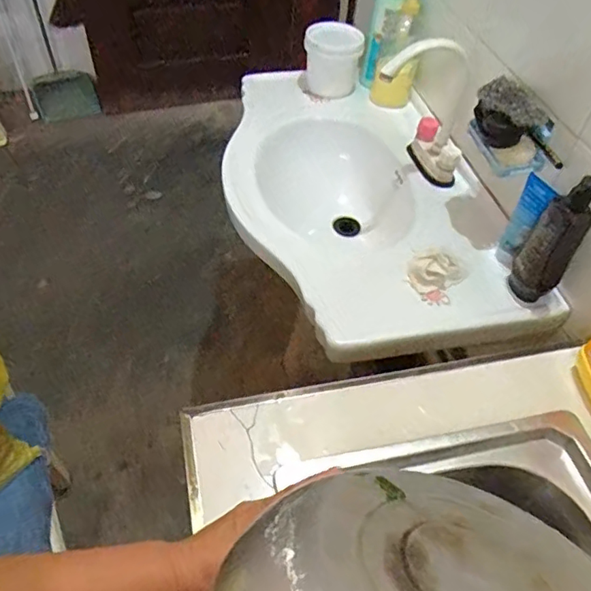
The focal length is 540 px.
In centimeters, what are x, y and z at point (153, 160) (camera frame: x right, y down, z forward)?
(-60.6, -57.7, 228.9)

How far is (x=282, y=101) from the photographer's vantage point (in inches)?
45.06

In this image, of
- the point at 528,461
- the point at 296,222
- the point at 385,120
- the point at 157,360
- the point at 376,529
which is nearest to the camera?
the point at 376,529

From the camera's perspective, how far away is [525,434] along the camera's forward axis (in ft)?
2.223

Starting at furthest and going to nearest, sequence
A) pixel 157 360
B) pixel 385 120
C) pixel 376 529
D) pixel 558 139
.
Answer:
pixel 157 360
pixel 385 120
pixel 558 139
pixel 376 529

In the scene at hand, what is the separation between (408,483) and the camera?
14.75 inches

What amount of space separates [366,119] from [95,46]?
1.619 meters

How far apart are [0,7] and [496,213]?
1897 mm

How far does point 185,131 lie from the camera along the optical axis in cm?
259.9

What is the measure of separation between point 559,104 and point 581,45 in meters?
0.090

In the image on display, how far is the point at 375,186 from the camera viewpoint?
1140mm

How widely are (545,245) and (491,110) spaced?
8.89 inches

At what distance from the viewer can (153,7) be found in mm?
2068

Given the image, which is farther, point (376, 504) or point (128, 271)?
point (128, 271)

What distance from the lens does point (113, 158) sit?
7.638 ft

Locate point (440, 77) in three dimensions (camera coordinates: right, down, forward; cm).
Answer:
(31.1, -46.5, 114.7)

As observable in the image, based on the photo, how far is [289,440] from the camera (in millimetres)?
659

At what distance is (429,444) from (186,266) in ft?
4.489

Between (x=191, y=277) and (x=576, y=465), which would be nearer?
(x=576, y=465)

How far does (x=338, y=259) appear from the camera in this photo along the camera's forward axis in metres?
1.087

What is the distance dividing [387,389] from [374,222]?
0.527 metres

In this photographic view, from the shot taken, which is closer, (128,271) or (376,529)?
(376,529)

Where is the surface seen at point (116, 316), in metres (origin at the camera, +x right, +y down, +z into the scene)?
(-0.591, 0.068, 1.766)
